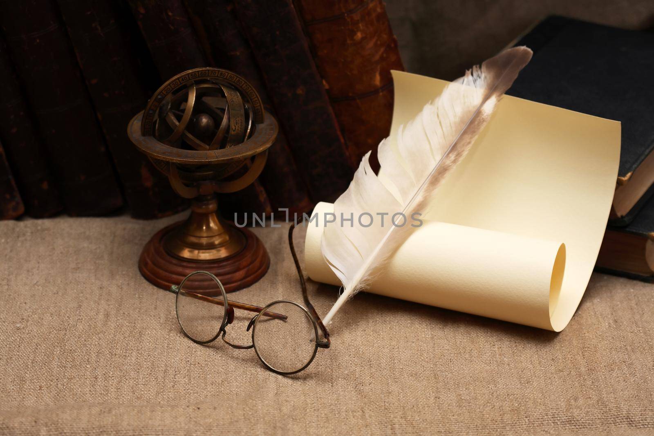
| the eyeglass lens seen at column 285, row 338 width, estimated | 4.9 cm. |
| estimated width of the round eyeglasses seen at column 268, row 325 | 11.7 cm. |
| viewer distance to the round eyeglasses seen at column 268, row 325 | 67.5 cm. |
